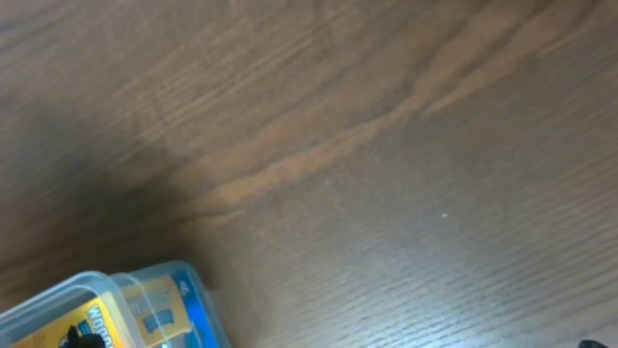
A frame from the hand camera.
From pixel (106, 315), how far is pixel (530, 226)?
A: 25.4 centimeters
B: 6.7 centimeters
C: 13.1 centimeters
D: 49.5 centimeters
A
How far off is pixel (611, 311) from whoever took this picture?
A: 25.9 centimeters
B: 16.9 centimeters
A
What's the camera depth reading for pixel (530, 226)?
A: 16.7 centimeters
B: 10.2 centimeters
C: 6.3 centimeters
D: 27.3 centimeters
D
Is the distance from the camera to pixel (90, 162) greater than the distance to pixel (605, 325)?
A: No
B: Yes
B
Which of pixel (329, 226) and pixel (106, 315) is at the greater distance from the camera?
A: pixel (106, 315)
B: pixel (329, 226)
B
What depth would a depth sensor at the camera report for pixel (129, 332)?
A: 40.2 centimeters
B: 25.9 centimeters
B
